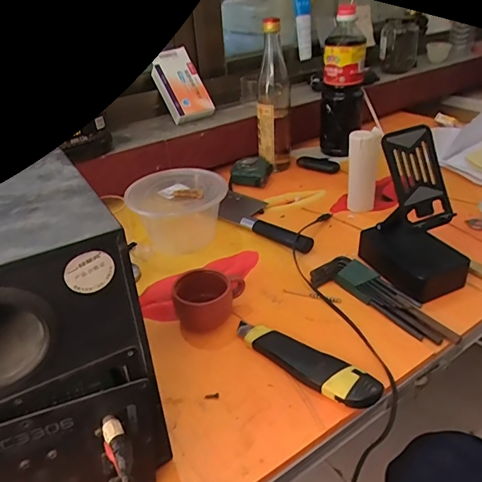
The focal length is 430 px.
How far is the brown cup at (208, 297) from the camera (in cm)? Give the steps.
Edges: (172, 290), (244, 290)
Real size ~ 8.1 cm
Apparent size = 244 - 172 = 72 px
Distance = focal length * real size / apparent size = 430 * 8.1 / 72 = 48.4 cm
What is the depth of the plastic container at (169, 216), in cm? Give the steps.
Edges: (123, 195), (225, 195)
Real size ~ 15.1 cm
Apparent size = 225 - 123 = 102 px
Distance = focal length * real size / apparent size = 430 * 15.1 / 102 = 63.7 cm
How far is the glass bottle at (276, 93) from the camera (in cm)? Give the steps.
Edges: (271, 17), (274, 170)
Real size ~ 27.4 cm
Apparent size = sqrt((274 - 271)**2 + (170 - 17)**2) = 153 px
Distance = focal length * real size / apparent size = 430 * 27.4 / 153 = 77.0 cm
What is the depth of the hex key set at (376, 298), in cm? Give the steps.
Edges: (319, 265), (460, 338)
Real size ~ 18.3 cm
Apparent size = sqrt((460 - 319)**2 + (338 - 265)**2) = 159 px
Distance = focal length * real size / apparent size = 430 * 18.3 / 159 = 49.5 cm
